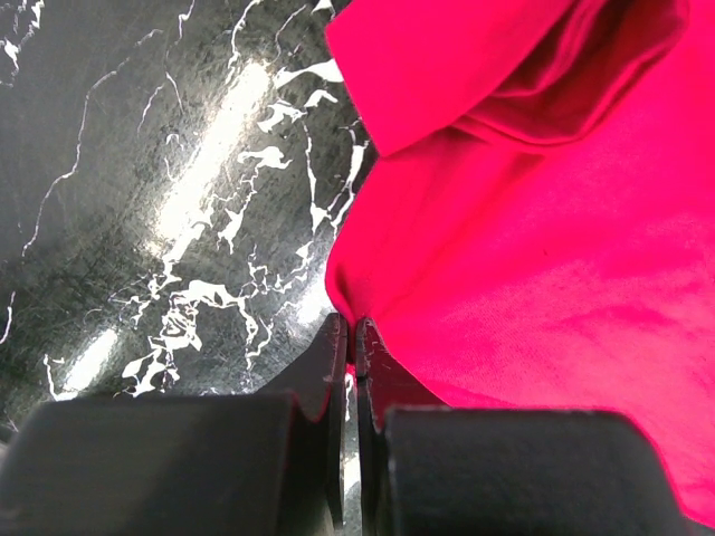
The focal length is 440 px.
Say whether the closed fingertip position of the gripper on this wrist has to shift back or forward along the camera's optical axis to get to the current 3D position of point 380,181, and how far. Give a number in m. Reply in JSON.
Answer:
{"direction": "forward", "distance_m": 0.028}

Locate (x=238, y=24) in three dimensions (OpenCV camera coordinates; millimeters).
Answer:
(-50, -103, 178)

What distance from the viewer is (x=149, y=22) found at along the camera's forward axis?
0.178 metres

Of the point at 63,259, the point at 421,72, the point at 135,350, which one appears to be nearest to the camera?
the point at 421,72

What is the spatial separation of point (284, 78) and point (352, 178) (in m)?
0.052

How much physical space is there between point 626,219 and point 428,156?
0.310 feet

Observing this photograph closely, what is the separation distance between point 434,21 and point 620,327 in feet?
0.543

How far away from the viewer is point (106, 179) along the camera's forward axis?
202 millimetres

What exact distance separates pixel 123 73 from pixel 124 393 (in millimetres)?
172

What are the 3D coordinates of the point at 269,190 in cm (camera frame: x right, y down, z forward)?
(-4.2, -3.9, 20.5)

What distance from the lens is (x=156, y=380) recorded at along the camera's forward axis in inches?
9.68

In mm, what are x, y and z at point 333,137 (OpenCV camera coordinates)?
(-12, -61, 197)

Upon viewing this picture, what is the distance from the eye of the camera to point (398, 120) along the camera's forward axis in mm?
167

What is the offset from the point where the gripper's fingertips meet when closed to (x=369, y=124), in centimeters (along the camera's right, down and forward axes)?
(0.6, -7.7, 2.2)

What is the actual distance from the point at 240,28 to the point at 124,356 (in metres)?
0.179

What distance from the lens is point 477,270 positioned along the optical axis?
19.4 cm

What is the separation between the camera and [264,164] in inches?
7.90

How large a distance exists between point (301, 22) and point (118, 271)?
0.148 m

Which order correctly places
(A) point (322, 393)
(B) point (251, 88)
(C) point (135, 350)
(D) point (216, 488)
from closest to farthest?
(D) point (216, 488)
(A) point (322, 393)
(B) point (251, 88)
(C) point (135, 350)

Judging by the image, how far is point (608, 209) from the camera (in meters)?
0.190

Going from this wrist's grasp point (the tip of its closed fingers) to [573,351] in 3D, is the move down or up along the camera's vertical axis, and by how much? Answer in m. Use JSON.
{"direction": "down", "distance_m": 0.020}

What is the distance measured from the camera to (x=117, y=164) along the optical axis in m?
0.200

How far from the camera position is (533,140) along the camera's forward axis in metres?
0.171

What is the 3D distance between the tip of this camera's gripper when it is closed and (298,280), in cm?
8.1

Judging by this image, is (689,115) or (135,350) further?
(135,350)

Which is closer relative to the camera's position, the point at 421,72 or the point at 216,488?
the point at 216,488
